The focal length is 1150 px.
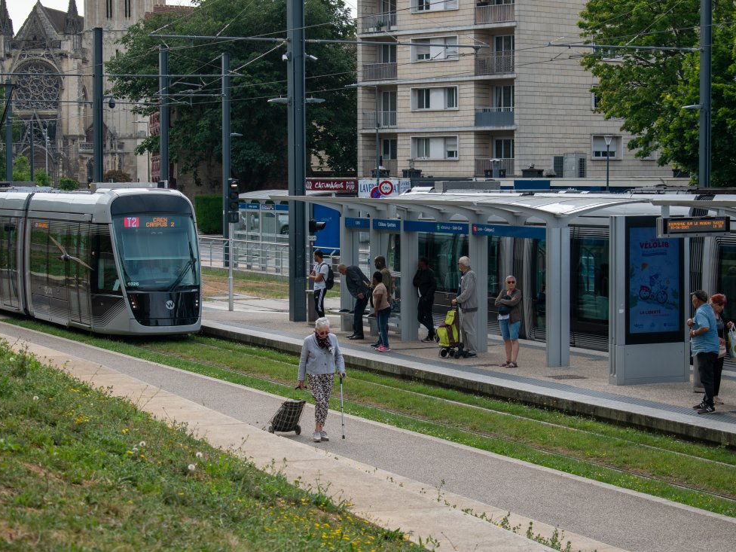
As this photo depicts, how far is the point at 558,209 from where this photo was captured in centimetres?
1887

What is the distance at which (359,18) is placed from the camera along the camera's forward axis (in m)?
62.3

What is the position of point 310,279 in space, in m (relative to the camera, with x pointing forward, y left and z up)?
(25.32, 1.26, -0.08)

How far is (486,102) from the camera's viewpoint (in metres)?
57.4

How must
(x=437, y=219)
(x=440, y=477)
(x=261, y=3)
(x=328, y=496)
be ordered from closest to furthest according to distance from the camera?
(x=328, y=496) < (x=440, y=477) < (x=437, y=219) < (x=261, y=3)

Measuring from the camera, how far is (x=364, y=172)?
63627 mm

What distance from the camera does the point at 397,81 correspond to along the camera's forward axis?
197 ft

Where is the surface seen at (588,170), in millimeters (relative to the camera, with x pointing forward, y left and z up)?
(57412, -11019, 5266)

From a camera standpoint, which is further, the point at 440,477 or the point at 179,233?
the point at 179,233

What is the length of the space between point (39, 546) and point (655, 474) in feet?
24.7

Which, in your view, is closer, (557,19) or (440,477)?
(440,477)

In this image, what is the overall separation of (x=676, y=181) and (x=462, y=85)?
39.1ft

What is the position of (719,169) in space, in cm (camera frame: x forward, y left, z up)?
(3644, -1111, 339)

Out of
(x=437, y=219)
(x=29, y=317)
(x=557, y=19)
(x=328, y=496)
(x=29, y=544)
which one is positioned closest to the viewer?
(x=29, y=544)

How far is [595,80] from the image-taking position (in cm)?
5748

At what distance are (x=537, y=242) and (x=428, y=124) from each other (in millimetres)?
36994

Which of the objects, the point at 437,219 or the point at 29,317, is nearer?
the point at 437,219

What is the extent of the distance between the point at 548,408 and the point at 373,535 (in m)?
7.82

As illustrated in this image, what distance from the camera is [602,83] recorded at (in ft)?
152

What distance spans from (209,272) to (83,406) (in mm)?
33517

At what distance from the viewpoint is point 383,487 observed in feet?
34.0

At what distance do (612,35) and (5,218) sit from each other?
2728 cm

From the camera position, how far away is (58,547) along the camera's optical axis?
21.1 ft
